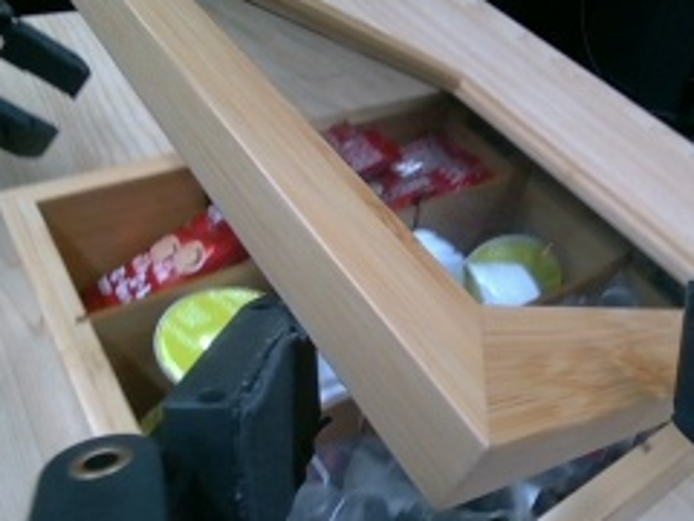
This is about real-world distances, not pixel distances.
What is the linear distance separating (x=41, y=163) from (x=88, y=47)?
0.142m

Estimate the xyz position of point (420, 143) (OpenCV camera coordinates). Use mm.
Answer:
(42, -65, 349)

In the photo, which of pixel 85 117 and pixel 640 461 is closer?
pixel 640 461

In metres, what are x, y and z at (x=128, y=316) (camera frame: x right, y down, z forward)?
(-0.076, 0.020, 0.236)

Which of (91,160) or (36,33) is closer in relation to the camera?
(36,33)

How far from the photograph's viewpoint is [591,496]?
0.185 meters

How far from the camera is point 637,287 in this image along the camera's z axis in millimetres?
262

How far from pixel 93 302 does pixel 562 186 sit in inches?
8.85

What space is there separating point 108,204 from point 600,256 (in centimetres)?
21.8

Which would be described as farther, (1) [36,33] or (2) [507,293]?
(1) [36,33]

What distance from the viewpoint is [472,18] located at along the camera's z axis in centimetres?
60.8

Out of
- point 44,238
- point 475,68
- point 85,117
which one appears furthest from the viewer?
point 475,68

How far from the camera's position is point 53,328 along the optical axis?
0.225 meters

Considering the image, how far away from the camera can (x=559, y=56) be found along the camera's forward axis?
57.0 centimetres

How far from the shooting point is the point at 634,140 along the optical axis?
1.573 feet

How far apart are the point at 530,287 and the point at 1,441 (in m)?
0.227

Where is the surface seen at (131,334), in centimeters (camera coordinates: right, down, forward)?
(-7.6, 2.7, 24.0)

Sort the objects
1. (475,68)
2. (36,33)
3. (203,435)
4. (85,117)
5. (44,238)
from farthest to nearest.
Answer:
(475,68) → (85,117) → (36,33) → (44,238) → (203,435)

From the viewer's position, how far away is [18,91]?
0.454 meters

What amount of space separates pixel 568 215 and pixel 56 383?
0.799ft

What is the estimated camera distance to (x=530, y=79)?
0.534m

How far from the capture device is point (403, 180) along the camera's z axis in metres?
0.324
